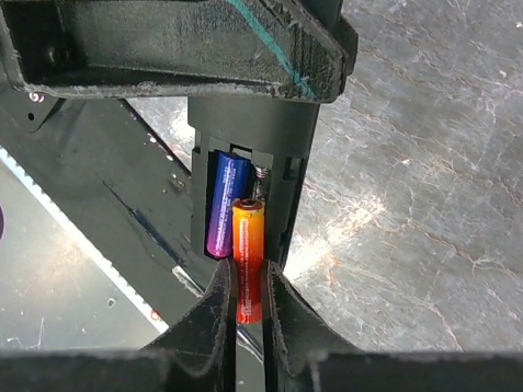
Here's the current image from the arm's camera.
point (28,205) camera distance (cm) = 38
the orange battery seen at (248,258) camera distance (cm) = 14
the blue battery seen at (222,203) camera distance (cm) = 14
